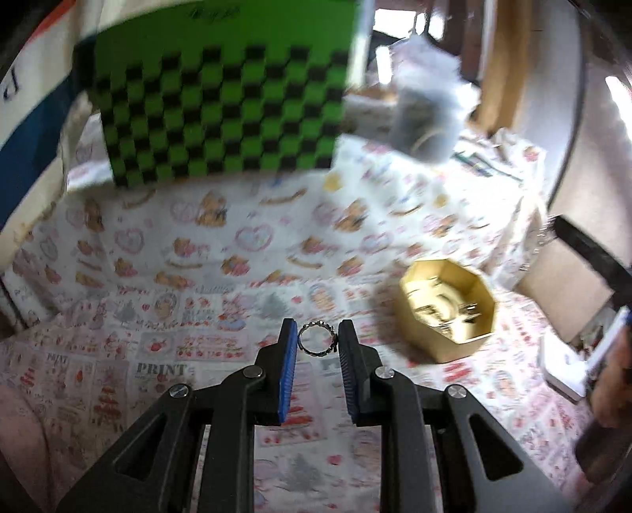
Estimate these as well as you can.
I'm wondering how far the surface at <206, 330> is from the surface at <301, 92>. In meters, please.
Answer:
0.215m.
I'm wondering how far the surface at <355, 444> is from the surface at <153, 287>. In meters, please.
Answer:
0.263m.
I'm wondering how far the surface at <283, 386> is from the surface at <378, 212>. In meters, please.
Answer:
0.202m.
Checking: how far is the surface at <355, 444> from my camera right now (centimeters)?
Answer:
15.1cm.
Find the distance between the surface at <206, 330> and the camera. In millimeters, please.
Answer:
212mm.
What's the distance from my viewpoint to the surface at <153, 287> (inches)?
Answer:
9.3in.
